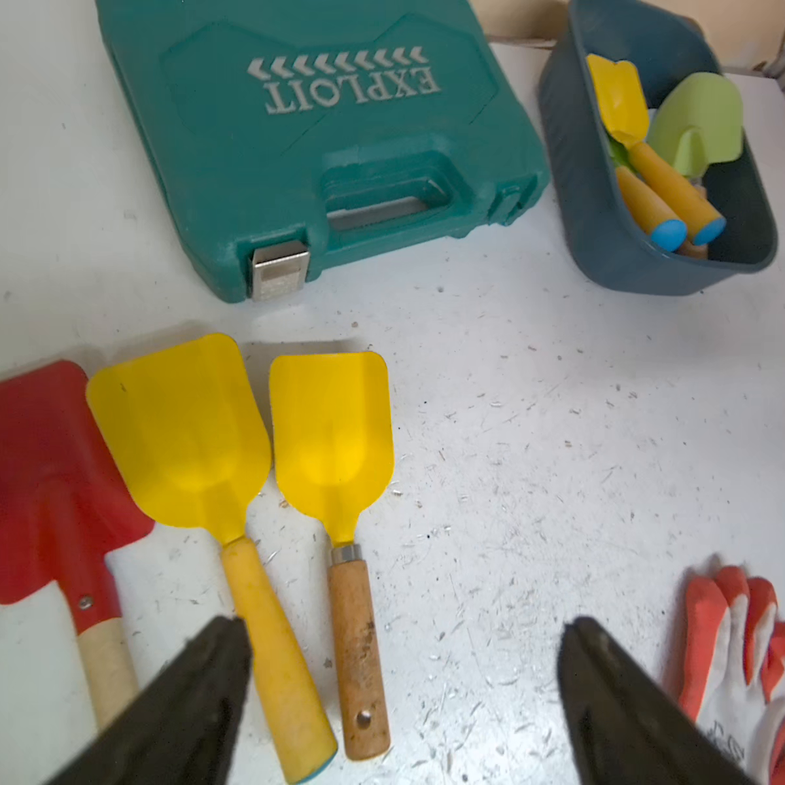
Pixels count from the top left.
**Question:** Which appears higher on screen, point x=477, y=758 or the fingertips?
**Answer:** the fingertips

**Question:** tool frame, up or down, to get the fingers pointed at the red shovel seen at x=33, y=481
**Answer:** down

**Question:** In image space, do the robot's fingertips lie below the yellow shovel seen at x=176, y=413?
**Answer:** yes

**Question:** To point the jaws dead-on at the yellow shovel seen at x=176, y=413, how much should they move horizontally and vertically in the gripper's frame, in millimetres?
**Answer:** left by 119, then down by 25

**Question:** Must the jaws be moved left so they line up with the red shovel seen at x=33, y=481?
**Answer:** yes

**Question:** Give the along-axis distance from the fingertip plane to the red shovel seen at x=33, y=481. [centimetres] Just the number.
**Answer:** 10.5

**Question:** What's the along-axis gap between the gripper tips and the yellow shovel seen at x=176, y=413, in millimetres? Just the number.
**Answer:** 138

